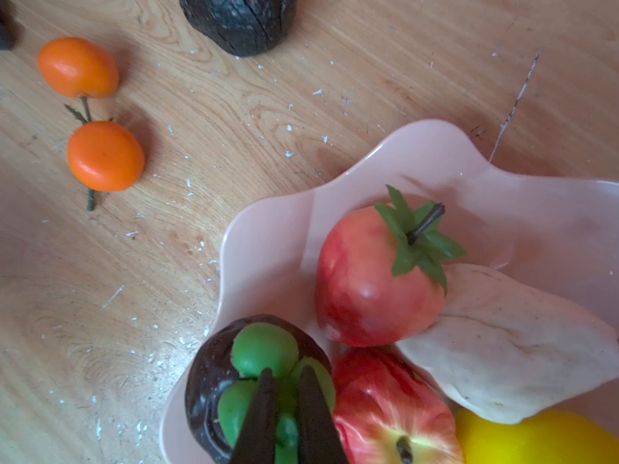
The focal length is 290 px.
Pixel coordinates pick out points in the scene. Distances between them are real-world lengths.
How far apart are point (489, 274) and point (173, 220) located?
0.194 metres

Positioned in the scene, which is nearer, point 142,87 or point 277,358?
point 277,358

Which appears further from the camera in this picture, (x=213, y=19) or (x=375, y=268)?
(x=213, y=19)

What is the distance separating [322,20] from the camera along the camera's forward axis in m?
0.207

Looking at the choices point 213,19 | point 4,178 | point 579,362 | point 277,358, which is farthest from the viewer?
point 4,178

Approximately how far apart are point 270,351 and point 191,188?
0.453ft

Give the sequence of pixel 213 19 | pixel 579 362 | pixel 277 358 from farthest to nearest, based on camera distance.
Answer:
1. pixel 213 19
2. pixel 579 362
3. pixel 277 358

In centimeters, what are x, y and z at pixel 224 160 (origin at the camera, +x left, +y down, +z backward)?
(6.2, -4.9, -20.3)

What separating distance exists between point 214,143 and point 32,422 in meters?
0.224

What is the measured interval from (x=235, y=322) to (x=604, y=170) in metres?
0.255

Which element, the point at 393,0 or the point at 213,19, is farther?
the point at 393,0

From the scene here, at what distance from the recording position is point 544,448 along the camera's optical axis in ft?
0.456

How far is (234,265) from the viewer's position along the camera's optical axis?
14.3 cm

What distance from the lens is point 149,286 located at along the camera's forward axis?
19.9 centimetres

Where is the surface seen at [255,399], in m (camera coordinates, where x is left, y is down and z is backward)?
(0.015, 0.042, -0.080)

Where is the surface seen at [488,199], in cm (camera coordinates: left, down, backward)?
(-9.1, -1.6, -15.7)

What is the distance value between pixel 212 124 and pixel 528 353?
21.3 cm

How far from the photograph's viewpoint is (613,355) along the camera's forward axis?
0.124 m

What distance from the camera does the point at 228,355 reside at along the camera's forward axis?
0.111 meters

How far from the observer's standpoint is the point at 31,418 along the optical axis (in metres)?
0.194

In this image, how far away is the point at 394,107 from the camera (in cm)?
20.6

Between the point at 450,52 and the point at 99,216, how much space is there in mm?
276

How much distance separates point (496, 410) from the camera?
0.458 ft
